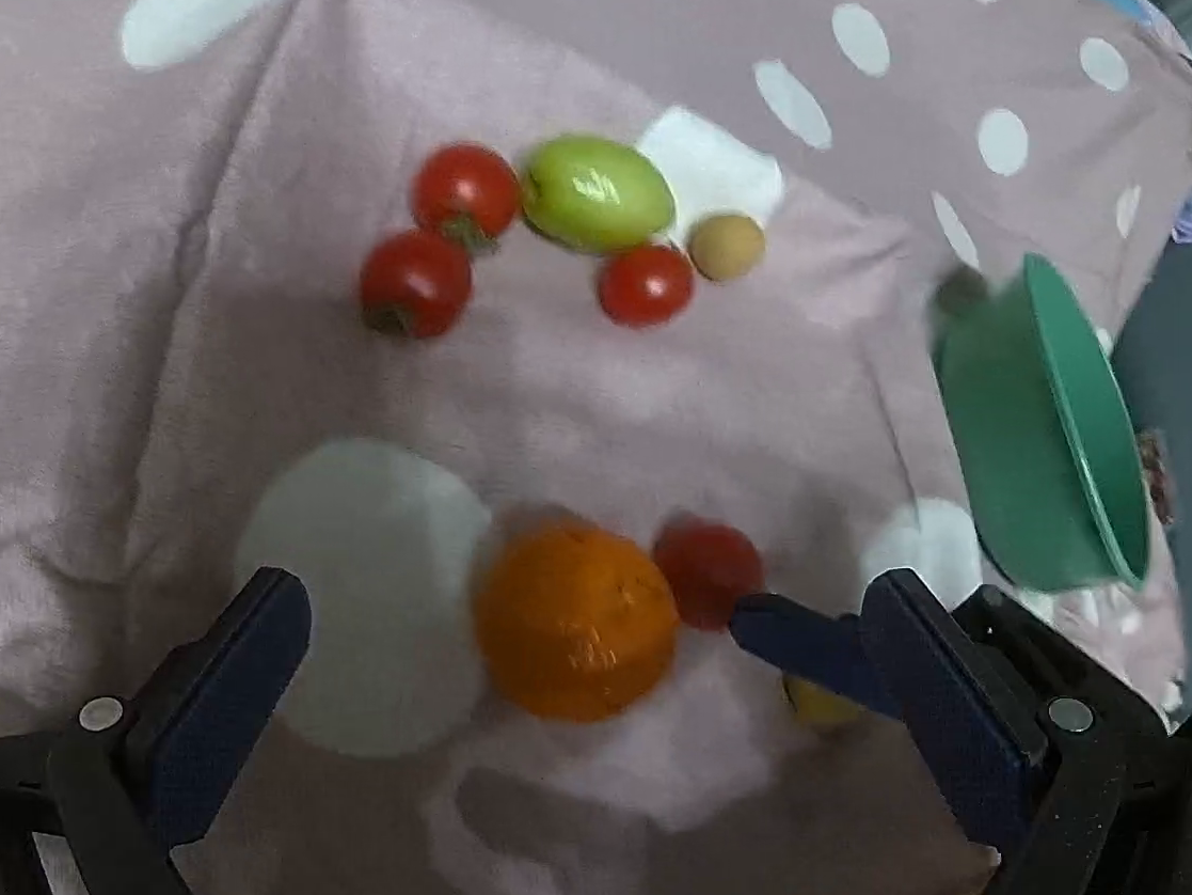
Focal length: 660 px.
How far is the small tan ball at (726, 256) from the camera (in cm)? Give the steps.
True size ≈ 2.6 cm
Edge pixels: (726, 213), (726, 282)
Size in pixels = 282 - 213 = 69 px
Depth = focal length × true size / size in pixels = 660 × 2.6 / 69 = 24.9 cm
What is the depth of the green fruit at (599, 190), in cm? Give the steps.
True size ≈ 3.6 cm
Edge pixels: (580, 251), (615, 142)
Size in pixels = √((615 - 580)² + (251 - 142)²) = 114 px
Depth = focal length × true size / size in pixels = 660 × 3.6 / 114 = 20.8 cm
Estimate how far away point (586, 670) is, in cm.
12.1
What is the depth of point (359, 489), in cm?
14.3
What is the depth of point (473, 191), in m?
0.17
